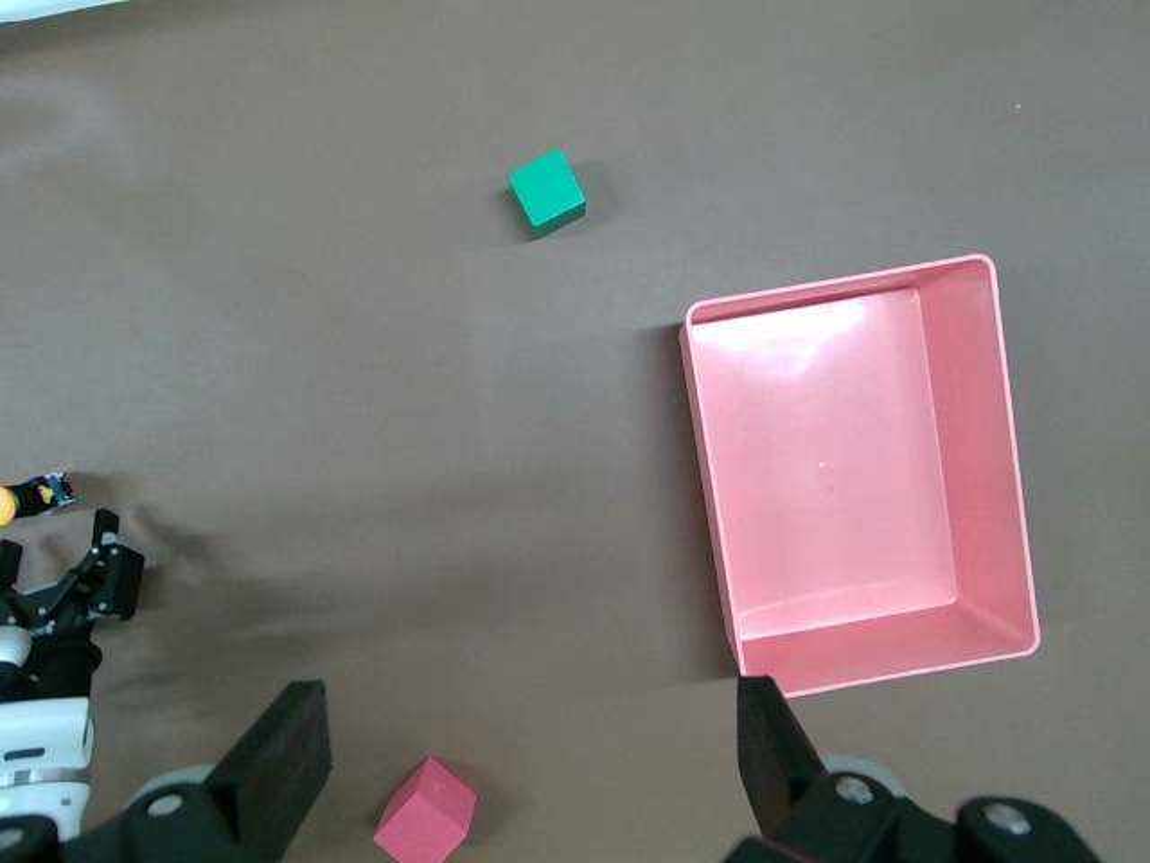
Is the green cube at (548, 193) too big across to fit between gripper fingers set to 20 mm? yes
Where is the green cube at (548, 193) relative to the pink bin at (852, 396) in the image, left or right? left
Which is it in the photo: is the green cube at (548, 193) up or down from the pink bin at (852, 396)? up
